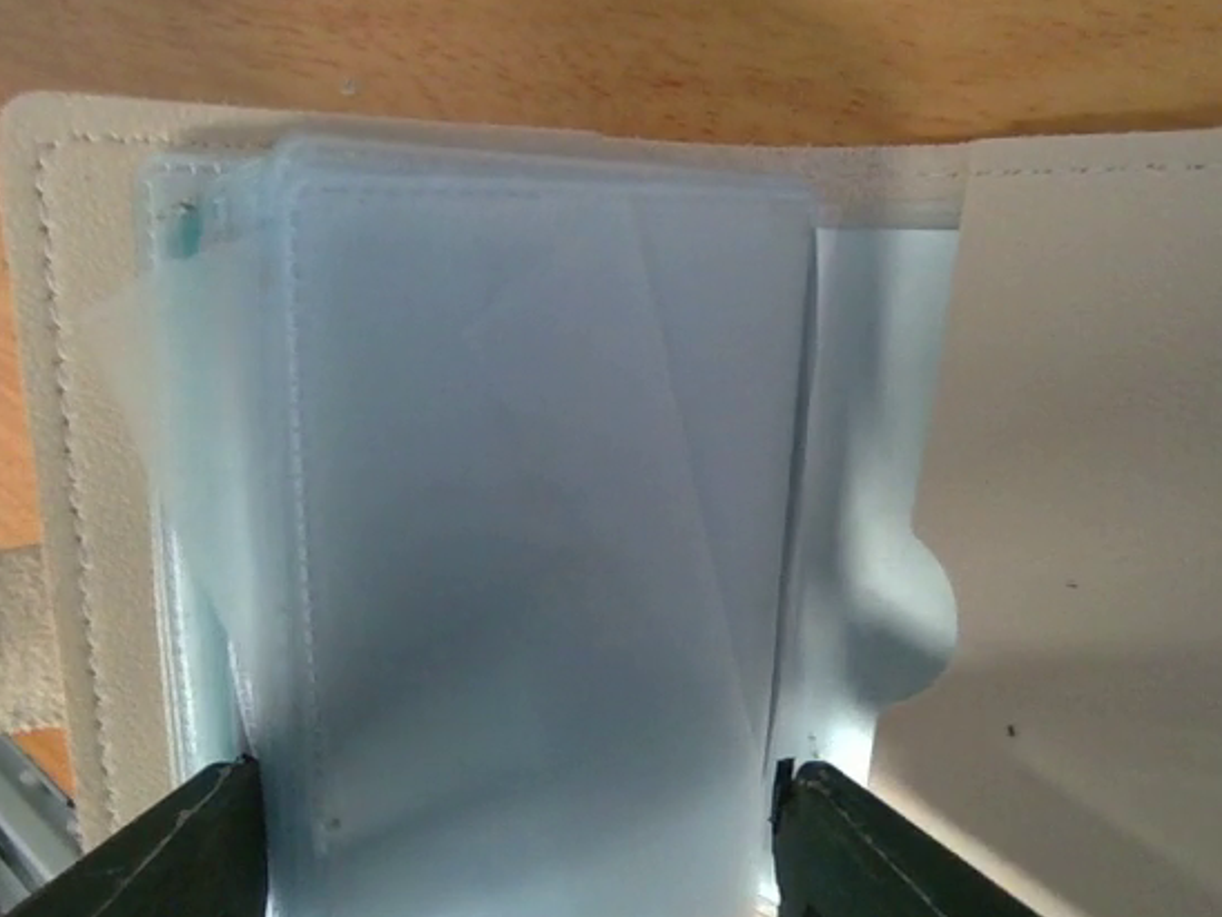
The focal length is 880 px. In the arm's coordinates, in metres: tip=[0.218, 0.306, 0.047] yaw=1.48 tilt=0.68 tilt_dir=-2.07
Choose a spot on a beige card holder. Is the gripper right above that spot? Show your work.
Beige card holder: at (1069, 755)
Going straight down, the gripper lands at: (521, 809)
Gap right in the picture ≈ 0.048 m
Gap up in the picture ≈ 0.004 m
Picture right, in the arm's axes = (cos(yaw), sin(yaw)) = (cos(1.48), sin(1.48)) = (0.091, 0.996)
Picture up, in the arm's axes = (-sin(yaw), cos(yaw)) = (-0.996, 0.091)
Move = gap right · picture right + gap up · picture up = 0.048 · (0.091, 0.996) + 0.004 · (-0.996, 0.091) = (0.000, 0.048) m
Target = tip + move = (0.218, 0.306) + (0.000, 0.048) = (0.218, 0.354) m
Distance to move = √(0.000² + 0.048²) = 0.048 m
Lined up (within 0.02 m)? 0.048 ≥ 0.02, so no
